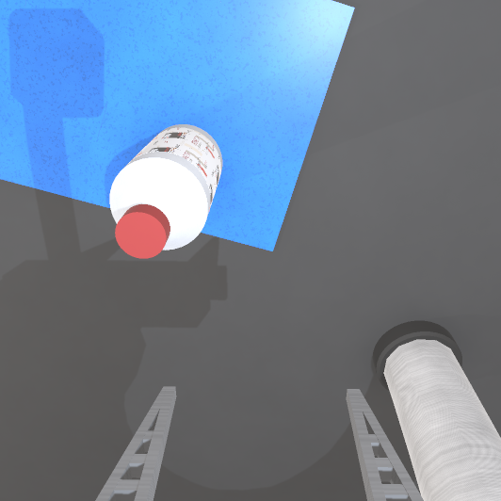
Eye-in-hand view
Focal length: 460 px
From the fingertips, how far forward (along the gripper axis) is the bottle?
Around 16.2 cm
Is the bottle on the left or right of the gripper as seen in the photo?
Left
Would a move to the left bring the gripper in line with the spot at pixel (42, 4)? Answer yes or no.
Yes
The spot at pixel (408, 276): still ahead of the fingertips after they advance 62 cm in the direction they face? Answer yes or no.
No
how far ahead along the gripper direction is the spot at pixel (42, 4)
Around 29.7 cm
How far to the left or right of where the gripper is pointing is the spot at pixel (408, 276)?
Right by 14.8 cm
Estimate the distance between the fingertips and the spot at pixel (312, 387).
Around 40.7 cm
